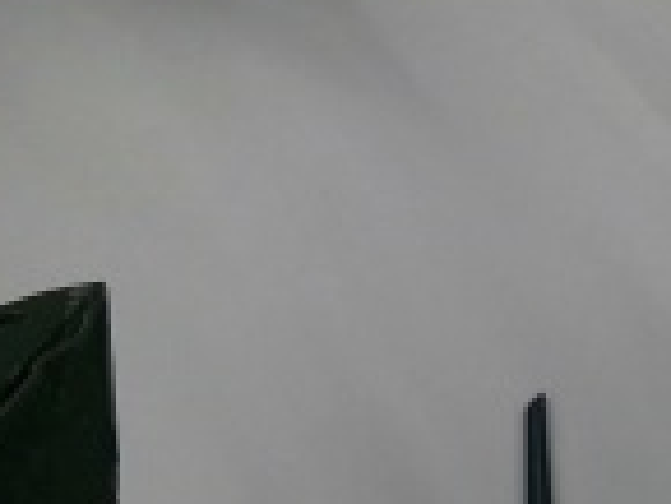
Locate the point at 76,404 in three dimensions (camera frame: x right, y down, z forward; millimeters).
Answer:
(-22, 13, 86)

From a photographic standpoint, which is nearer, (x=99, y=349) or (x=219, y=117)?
(x=99, y=349)

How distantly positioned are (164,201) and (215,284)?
34mm

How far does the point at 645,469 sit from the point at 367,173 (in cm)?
11.4

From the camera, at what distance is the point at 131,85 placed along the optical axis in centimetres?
31.8

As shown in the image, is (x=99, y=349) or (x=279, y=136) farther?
(x=279, y=136)

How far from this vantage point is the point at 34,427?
78 millimetres

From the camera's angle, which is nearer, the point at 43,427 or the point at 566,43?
the point at 43,427

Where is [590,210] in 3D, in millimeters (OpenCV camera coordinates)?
(72, -12, 279)

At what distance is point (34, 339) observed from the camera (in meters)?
0.08

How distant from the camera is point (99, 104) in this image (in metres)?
0.31

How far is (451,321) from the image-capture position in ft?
0.85

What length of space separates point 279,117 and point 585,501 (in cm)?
14.6

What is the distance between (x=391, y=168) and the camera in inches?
11.48

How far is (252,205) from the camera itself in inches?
11.27

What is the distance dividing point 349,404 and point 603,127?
0.391 feet

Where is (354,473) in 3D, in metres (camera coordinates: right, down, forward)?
(0.005, 0.052, 0.235)

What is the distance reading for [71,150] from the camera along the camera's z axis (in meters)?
0.30

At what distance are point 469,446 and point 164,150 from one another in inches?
5.07

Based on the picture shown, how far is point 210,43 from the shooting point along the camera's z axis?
328 millimetres

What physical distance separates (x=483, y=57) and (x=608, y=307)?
0.10m
